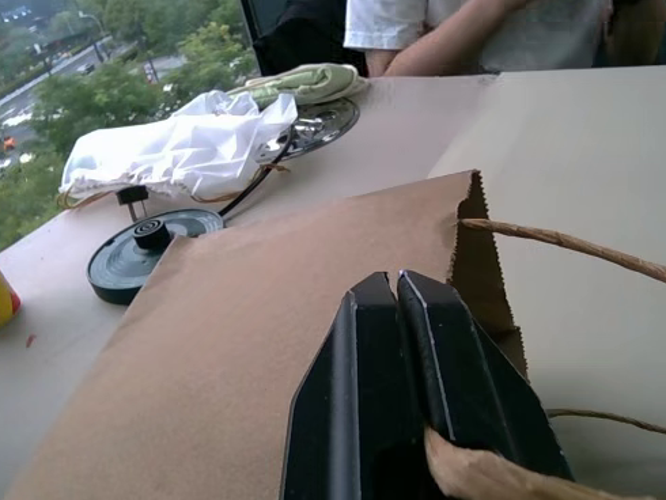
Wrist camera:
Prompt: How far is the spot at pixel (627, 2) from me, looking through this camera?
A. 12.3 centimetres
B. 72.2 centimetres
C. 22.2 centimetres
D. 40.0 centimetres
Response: B.

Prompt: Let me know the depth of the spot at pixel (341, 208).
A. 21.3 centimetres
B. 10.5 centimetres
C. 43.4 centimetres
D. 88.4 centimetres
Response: A.

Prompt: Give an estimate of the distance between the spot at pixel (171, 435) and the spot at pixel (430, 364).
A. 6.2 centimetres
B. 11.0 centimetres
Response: B.

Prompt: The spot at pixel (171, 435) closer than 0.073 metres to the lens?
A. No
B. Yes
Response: A.

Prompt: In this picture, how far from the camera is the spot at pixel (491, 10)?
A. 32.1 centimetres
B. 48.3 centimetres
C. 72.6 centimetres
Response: C.

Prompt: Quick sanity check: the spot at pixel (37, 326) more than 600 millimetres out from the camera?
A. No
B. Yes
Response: A.

